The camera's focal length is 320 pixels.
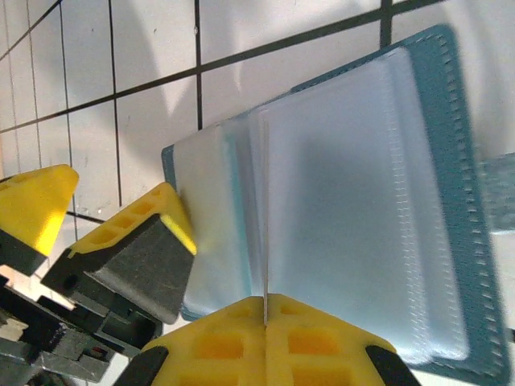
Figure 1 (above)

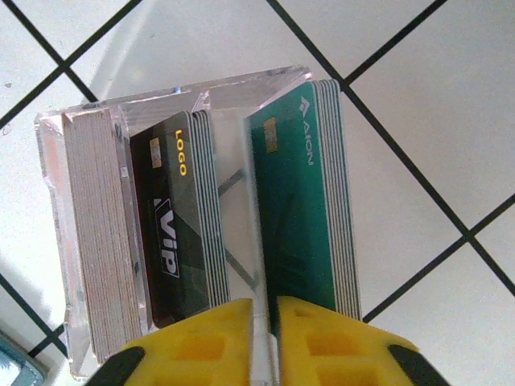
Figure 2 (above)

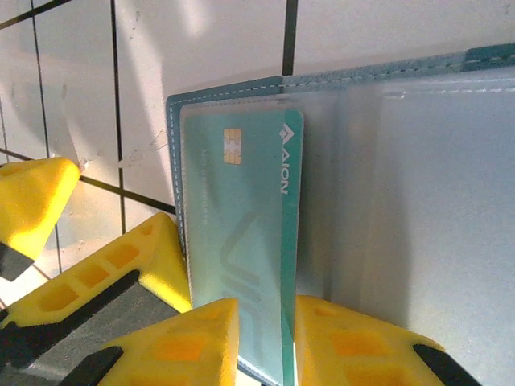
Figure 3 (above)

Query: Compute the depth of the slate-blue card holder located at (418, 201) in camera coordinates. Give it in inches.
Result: It's about 2.9in away.
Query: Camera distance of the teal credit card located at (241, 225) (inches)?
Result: Depth: 3.7in.
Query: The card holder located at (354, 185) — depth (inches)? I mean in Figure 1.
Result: That's 3.8in.
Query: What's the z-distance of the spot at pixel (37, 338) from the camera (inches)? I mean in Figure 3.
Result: I'd say 3.4in.
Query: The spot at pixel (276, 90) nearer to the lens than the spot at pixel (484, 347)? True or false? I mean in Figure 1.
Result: False
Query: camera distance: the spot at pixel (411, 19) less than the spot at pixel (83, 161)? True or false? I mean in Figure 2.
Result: False
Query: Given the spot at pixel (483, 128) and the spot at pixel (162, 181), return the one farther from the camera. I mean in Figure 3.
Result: The spot at pixel (162, 181), by depth.
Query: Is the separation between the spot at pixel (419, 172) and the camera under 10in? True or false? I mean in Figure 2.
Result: True
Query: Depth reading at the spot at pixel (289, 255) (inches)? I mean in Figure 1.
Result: Roughly 4.6in from the viewpoint.
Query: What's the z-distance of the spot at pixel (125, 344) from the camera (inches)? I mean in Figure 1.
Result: Maybe 5.5in.
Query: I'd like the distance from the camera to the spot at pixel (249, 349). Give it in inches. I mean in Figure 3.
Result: About 4.1in.
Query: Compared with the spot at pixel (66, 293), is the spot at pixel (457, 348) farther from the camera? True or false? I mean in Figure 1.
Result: False
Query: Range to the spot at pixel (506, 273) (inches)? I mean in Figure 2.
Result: 6.4in.
